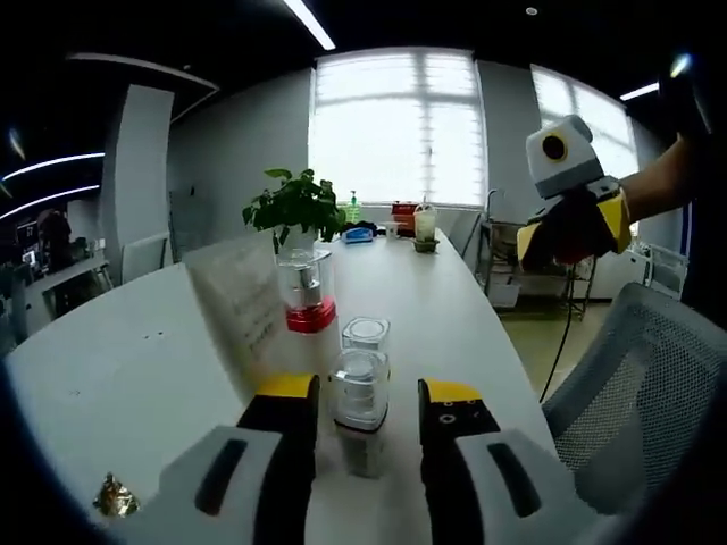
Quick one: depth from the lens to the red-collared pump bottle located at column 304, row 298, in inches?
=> About 6.0 inches.
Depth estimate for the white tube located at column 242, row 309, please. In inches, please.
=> About 3.5 inches.
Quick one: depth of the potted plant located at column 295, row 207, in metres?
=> About 0.769 metres.
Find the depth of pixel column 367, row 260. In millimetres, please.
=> About 823 millimetres.
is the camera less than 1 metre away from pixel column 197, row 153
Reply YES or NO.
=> NO.
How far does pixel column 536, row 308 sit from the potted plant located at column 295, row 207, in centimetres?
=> About 249.2 centimetres.
